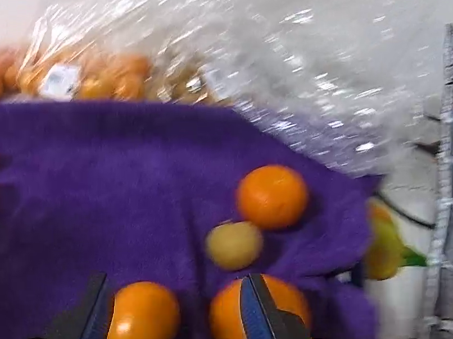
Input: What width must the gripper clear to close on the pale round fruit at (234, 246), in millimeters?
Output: My estimate is 30 mm.
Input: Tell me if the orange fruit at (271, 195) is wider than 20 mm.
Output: yes
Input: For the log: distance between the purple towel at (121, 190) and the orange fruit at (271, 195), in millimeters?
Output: About 105 mm.
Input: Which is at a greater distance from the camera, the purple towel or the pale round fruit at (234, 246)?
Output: My answer is the purple towel.
